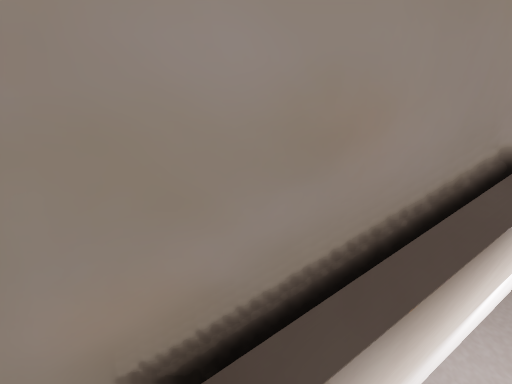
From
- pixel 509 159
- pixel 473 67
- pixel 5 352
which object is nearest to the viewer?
pixel 5 352

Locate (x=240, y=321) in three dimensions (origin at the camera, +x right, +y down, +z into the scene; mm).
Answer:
(-23, 194, 317)

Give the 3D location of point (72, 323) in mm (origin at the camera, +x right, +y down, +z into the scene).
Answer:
(-168, 120, 193)

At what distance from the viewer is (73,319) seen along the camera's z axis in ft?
0.631

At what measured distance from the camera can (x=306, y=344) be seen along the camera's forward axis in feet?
0.920

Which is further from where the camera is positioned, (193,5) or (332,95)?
(332,95)

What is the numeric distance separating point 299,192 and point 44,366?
30.6cm

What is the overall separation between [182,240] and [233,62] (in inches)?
6.49

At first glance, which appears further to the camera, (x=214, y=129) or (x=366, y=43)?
(x=366, y=43)

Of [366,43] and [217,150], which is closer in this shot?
[217,150]

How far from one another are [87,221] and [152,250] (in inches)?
2.30

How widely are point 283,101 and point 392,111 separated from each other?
0.171m

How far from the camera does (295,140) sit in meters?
0.222

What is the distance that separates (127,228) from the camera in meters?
0.180

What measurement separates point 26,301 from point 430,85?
493 millimetres

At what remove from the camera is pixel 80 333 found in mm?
202

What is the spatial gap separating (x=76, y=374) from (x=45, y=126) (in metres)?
0.253

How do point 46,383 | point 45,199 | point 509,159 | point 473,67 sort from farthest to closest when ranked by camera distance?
point 509,159 → point 473,67 → point 46,383 → point 45,199

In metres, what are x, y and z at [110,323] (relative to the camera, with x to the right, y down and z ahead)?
(-0.146, 0.132, 0.212)

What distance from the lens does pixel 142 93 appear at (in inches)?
5.72

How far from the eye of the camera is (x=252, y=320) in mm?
331

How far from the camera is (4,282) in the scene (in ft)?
0.508

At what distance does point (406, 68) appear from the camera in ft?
0.828
